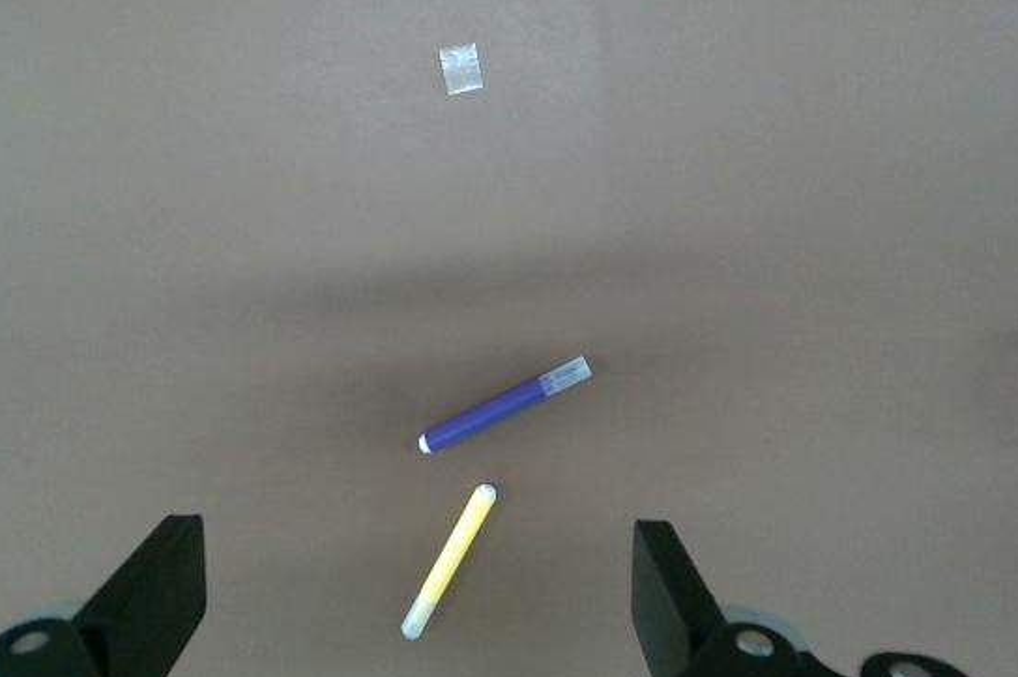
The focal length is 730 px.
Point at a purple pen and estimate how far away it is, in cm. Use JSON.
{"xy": [569, 373], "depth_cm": 51.4}
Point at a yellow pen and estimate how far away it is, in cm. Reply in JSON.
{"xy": [483, 496], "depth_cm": 52.2}
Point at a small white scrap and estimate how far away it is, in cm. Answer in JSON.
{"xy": [463, 66], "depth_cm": 48.1}
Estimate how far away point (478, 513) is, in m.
0.522
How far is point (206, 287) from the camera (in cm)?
50.7
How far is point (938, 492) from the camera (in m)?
0.529
